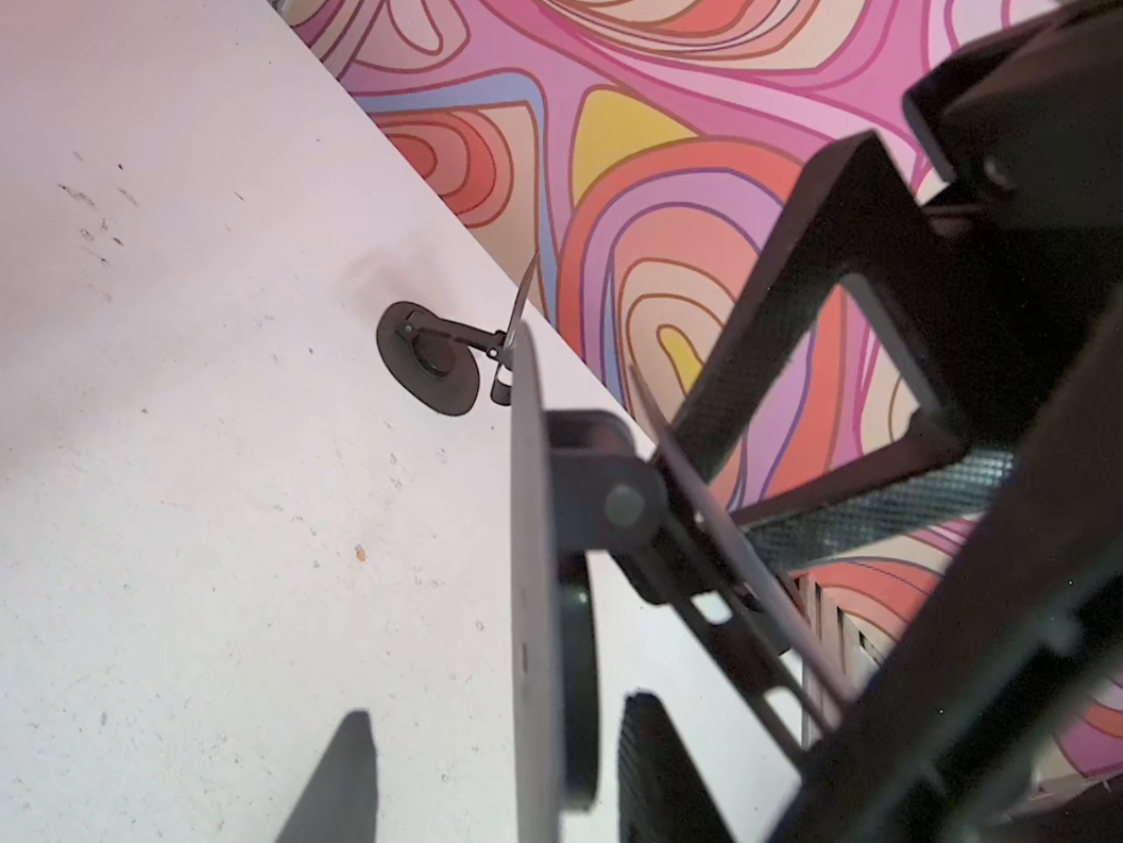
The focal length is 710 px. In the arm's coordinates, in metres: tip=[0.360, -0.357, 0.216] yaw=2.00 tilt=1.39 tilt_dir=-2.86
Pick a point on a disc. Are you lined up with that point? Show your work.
Disc: at (430, 365)
Going straight down, the gripper lands at: (474, 750)
Offset right in the image ≈ 0.108 m, ignoring height (the point only appears left of the landing spot because of the viewpoint)
Offset up in the image ≈ 0.313 m
Image right, in the arm's axes = (cos(yaw), sin(yaw)) = (cos(2.00), sin(2.00)) = (-0.416, 0.909)
Image up, in the arm's axes = (-sin(yaw), cos(yaw)) = (-0.909, -0.416)
Move = offset right * image right + offset up * image up = 0.108 * (-0.416, 0.909) + 0.313 * (-0.909, -0.416) = (-0.329, -0.032) m
Goal = tip + move = (0.360, -0.357) + (-0.329, -0.032) = (0.031, -0.389) m
Distance to move = sqrt((-0.329)^2 + (-0.032)^2) = 0.331 m
Lined up (within 0.02 m)? 0.331 >= 0.02, so no
